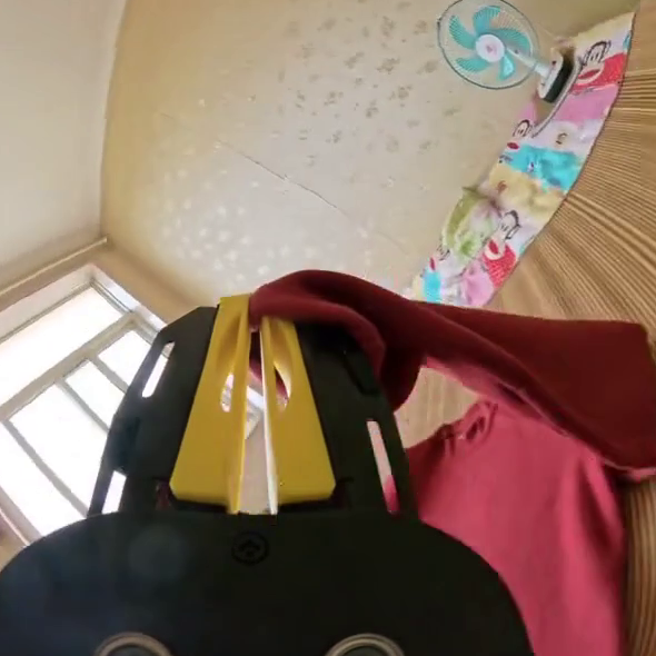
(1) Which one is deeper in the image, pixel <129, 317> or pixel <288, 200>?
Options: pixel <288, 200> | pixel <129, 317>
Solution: pixel <129, 317>
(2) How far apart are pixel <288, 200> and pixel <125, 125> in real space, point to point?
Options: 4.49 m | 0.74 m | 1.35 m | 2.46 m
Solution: 1.35 m
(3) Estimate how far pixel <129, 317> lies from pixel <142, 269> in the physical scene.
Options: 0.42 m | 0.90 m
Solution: 0.42 m
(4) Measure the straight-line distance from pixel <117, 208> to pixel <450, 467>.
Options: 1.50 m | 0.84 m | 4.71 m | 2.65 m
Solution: 2.65 m
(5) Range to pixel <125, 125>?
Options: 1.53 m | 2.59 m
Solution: 1.53 m
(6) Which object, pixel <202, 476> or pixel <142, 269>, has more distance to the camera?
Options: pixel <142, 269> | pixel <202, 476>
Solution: pixel <142, 269>
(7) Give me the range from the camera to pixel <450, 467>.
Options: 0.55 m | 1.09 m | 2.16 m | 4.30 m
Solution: 0.55 m
